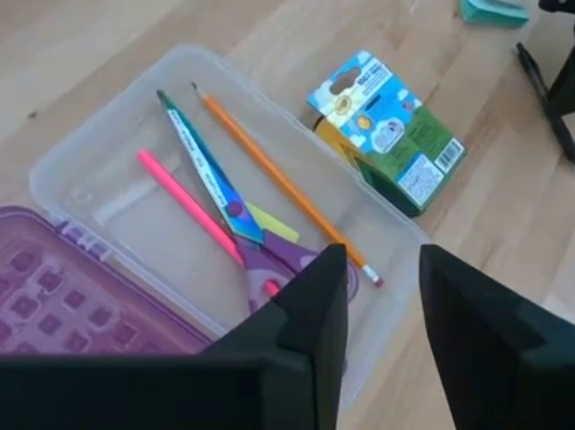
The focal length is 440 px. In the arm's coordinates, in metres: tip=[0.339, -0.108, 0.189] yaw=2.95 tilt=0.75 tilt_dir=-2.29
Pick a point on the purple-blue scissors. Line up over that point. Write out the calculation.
Purple-blue scissors: pixel (277, 259)
Going straight down, the gripper lands at: (234, 295)
Error right in the picture ~ 0.021 m
Error up in the picture ~ 0.021 m
Picture right, in the arm's axes = (cos(yaw), sin(yaw)) = (cos(2.95), sin(2.95)) = (-0.982, 0.190)
Picture up, in the arm's axes = (-sin(yaw), cos(yaw)) = (-0.190, -0.982)
Move = error right * picture right + error up * picture up = 0.021 * (-0.982, 0.190) + 0.021 * (-0.190, -0.982) = (-0.025, -0.017) m
Target = tip + move = (0.339, -0.108) + (-0.025, -0.017) = (0.314, -0.125) m
Length of the move = sqrt((-0.025)**2 + (-0.017)**2) = 0.030 m
Lined up to begin with (within 0.02 m)? 0.030 >= 0.02, so no
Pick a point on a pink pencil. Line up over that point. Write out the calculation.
Pink pencil: pixel (146, 158)
Going straight down, the gripper lands at: (234, 295)
Error right in the picture ~ -0.060 m
Error up in the picture ~ 0.082 m
Picture right, in the arm's axes = (cos(yaw), sin(yaw)) = (cos(2.95), sin(2.95)) = (-0.982, 0.190)
Picture up, in the arm's axes = (-sin(yaw), cos(yaw)) = (-0.190, -0.982)
Move = error right * picture right + error up * picture up = -0.060 * (-0.982, 0.190) + 0.082 * (-0.190, -0.982) = (0.043, -0.092) m
Target = tip + move = (0.339, -0.108) + (0.043, -0.092) = (0.382, -0.200) m
Length of the move = sqrt(0.043**2 + (-0.092)**2) = 0.102 m
Lined up to begin with (within 0.02 m)? 0.102 >= 0.02, so no
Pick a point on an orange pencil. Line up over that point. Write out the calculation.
Orange pencil: pixel (213, 105)
Going straight down, the gripper lands at: (234, 295)
Error right in the picture ~ -0.023 m
Error up in the picture ~ 0.125 m
Picture right, in the arm's axes = (cos(yaw), sin(yaw)) = (cos(2.95), sin(2.95)) = (-0.982, 0.190)
Picture up, in the arm's axes = (-sin(yaw), cos(yaw)) = (-0.190, -0.982)
Move = error right * picture right + error up * picture up = -0.023 * (-0.982, 0.190) + 0.125 * (-0.190, -0.982) = (-0.001, -0.127) m
Target = tip + move = (0.339, -0.108) + (-0.001, -0.127) = (0.338, -0.235) m
Length of the move = sqrt((-0.001)**2 + (-0.127)**2) = 0.127 m
Lined up to begin with (within 0.02 m)? 0.127 >= 0.02, so no
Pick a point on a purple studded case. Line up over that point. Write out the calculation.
Purple studded case: pixel (12, 294)
Going straight down, the gripper lands at: (234, 295)
Error right in the picture ~ -0.117 m
Error up in the picture ~ -0.001 m
Picture right, in the arm's axes = (cos(yaw), sin(yaw)) = (cos(2.95), sin(2.95)) = (-0.982, 0.190)
Picture up, in the arm's axes = (-sin(yaw), cos(yaw)) = (-0.190, -0.982)
Move = error right * picture right + error up * picture up = -0.117 * (-0.982, 0.190) + (-0.001) * (-0.190, -0.982) = (0.115, -0.021) m
Target = tip + move = (0.339, -0.108) + (0.115, -0.021) = (0.454, -0.129) m
Length of the move = sqrt(0.115**2 + (-0.021)**2) = 0.117 m
Lined up to begin with (within 0.02 m)? 0.117 >= 0.02, so no
